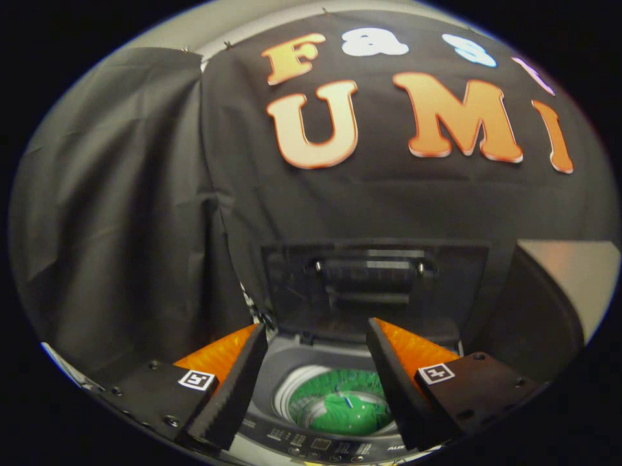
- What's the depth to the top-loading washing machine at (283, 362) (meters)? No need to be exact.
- 0.34 m.
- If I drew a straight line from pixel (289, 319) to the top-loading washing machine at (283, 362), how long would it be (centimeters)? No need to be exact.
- Estimated: 11 cm.
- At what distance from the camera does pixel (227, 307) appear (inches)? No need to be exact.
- The depth is 32 in.
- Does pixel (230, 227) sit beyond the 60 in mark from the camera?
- no
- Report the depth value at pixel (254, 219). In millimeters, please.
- About 804 mm from the camera.
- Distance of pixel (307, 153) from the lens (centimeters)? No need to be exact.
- I'd say 65 cm.
